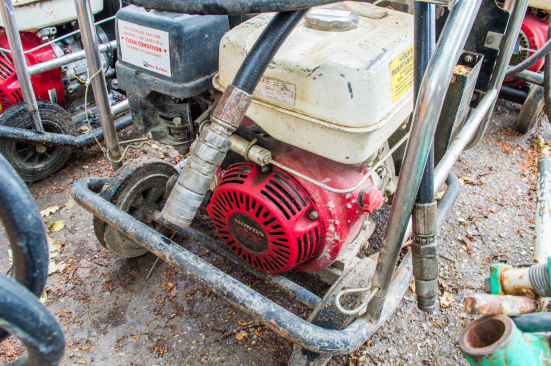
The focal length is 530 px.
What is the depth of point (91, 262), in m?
1.104
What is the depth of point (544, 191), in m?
0.762
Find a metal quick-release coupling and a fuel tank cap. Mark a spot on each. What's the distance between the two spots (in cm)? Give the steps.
Metal quick-release coupling: at (206, 158), depth ≈ 64.3 cm
Fuel tank cap: at (331, 19), depth ≈ 76.0 cm
Offset in the image plane ≈ 26.3 cm
Depth offset = 76.0 - 64.3 = 11.7 cm
Straight-line distance = √(offset in the image plane² + depth offset²) = √(26.3² + 11.7²) = 28.8 cm
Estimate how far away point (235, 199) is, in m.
0.814
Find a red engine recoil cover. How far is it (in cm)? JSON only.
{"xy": [265, 218], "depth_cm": 78.8}
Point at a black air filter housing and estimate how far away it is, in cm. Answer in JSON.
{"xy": [160, 55], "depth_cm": 81.2}
